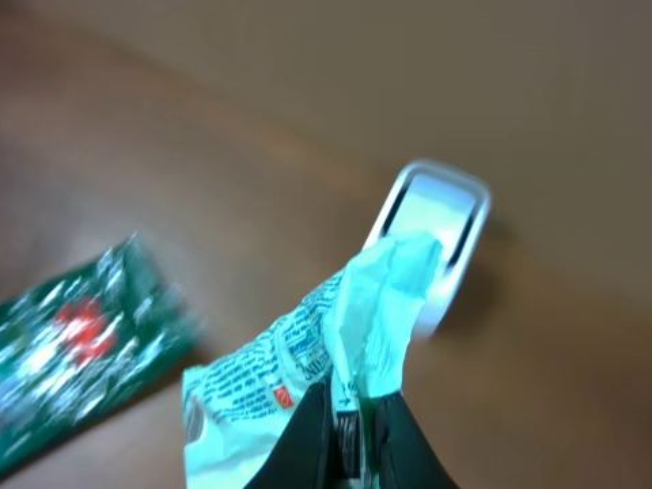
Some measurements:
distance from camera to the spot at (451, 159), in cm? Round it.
It's 46 centimetres away.
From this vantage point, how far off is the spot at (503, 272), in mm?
Roughly 442 millimetres from the viewpoint.
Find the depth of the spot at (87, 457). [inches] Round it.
Around 13 inches.
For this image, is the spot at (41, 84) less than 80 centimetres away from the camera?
Yes.
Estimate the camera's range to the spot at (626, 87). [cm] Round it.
32 centimetres from the camera.
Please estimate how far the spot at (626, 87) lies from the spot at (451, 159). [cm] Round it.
About 17 centimetres apart.
